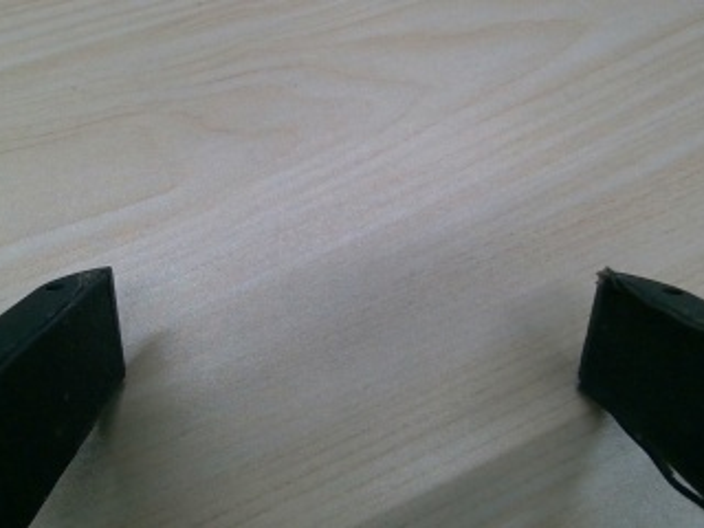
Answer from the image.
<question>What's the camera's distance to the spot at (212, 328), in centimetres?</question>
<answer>10.0</answer>
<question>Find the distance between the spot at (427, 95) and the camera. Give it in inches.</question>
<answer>5.3</answer>
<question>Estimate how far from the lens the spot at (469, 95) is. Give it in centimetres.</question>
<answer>13.5</answer>
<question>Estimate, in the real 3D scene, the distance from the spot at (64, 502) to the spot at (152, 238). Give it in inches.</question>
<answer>2.2</answer>
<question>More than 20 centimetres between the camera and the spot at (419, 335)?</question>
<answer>No.</answer>
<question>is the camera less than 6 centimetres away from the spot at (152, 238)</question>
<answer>No.</answer>
